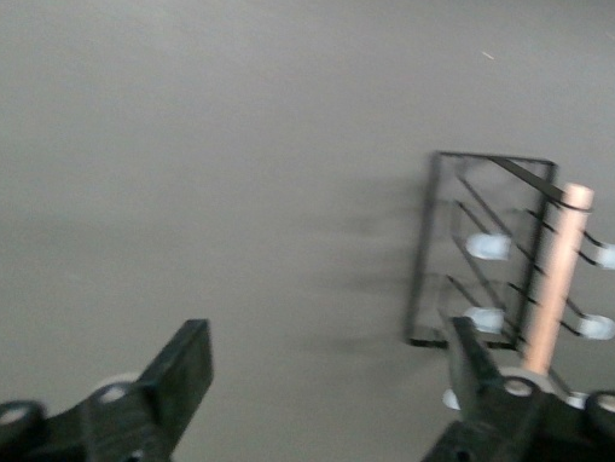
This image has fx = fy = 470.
Robot, how far forward along the gripper's axis is the wooden handle near (578,196) from your fingertips?
[1] 8.9 cm
[2] 4.5 cm
[3] 17.8 cm
[4] 2.2 cm
3
sideways move needed to align with the wooden handle near (578,196)?
[1] 16.8 cm to the right
[2] 16.8 cm to the left
1
wrist view, how much up or down to line the jaws with the wooden handle near (578,196)?
[1] 3.3 cm up
[2] 3.3 cm down
1
